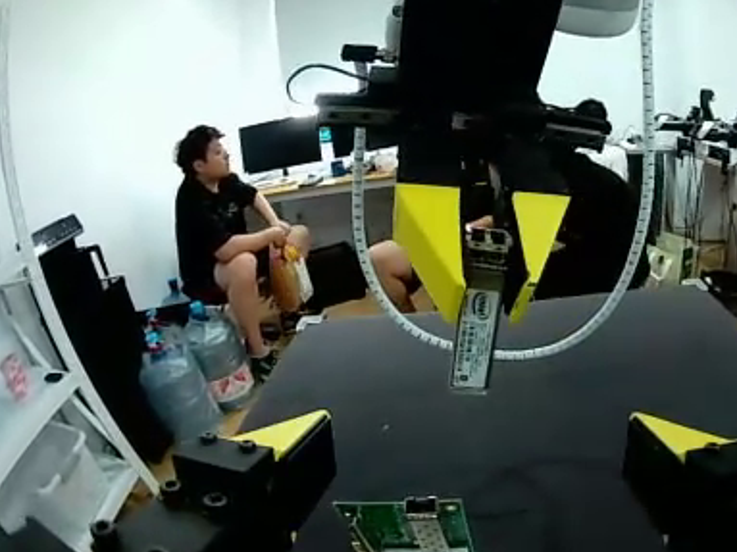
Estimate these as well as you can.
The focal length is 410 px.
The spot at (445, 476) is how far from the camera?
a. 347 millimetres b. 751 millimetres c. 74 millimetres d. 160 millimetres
a.
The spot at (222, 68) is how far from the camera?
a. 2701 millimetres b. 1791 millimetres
a.
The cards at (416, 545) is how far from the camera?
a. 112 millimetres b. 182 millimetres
b.
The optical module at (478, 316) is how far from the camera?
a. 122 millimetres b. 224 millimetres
a.
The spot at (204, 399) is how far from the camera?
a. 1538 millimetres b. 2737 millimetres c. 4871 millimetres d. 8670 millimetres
a.
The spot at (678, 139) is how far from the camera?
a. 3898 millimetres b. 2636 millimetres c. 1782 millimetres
c.
